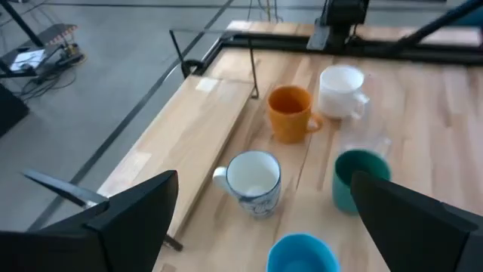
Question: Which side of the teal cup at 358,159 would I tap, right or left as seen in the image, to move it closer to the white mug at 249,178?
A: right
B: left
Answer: A

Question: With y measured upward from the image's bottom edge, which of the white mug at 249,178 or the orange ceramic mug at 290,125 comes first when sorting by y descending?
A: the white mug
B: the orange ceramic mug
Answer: B

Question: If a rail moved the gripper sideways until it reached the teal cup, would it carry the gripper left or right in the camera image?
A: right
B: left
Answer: A

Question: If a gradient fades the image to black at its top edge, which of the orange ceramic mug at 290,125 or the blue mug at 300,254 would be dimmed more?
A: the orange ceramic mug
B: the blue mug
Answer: A

